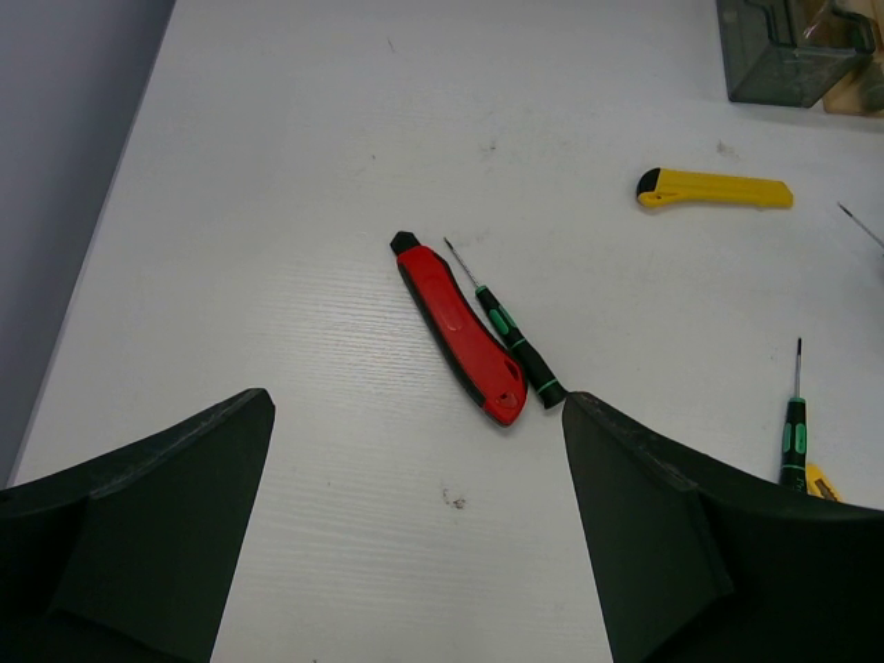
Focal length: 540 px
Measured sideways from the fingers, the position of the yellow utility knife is 21.8cm right.
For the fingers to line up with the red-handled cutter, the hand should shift 2.1cm right.
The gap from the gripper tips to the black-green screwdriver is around 22.1cm.
